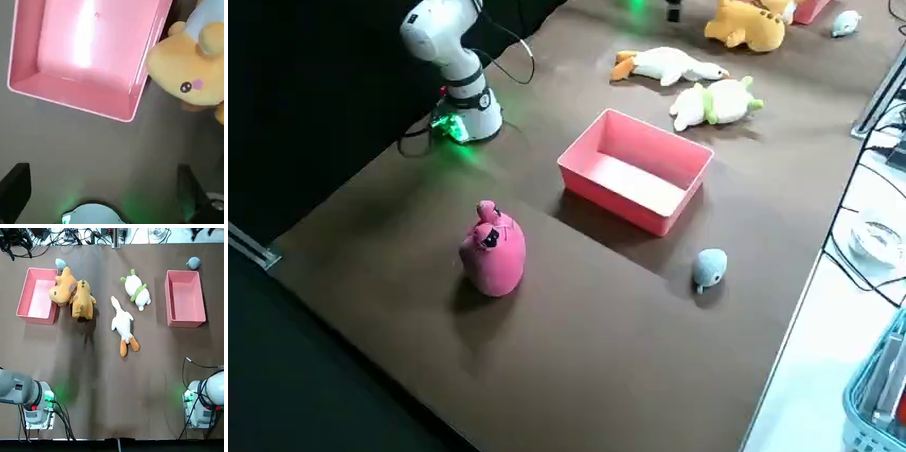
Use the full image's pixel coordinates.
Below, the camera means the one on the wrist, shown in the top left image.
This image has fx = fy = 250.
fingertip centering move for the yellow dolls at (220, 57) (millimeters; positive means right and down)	(+146, -67)
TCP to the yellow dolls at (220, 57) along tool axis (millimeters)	201
